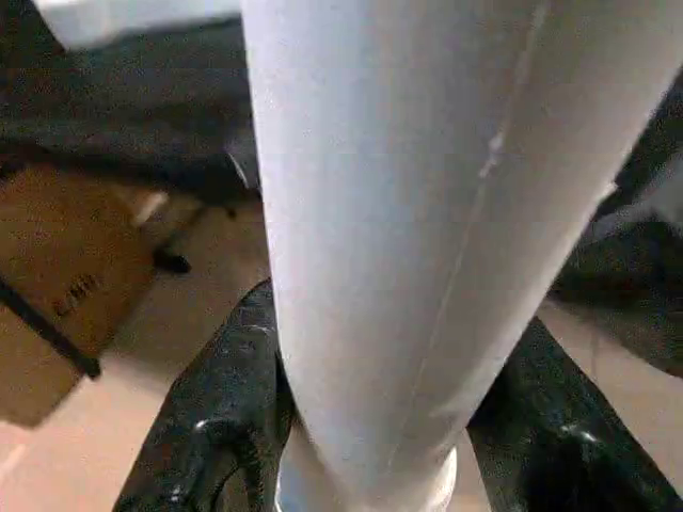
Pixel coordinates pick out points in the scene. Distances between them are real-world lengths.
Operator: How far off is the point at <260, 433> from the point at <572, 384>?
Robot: Looks like 5.2 centimetres.
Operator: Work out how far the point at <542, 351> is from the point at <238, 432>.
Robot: Around 5.5 centimetres, point to point.
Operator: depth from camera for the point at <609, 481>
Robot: Its depth is about 6.0 centimetres.
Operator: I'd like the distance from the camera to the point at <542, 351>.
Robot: Its depth is about 7.7 centimetres.
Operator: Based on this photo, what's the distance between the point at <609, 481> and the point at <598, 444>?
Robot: Close to 0.5 centimetres.
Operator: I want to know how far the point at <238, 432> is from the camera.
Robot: Close to 6.5 centimetres.
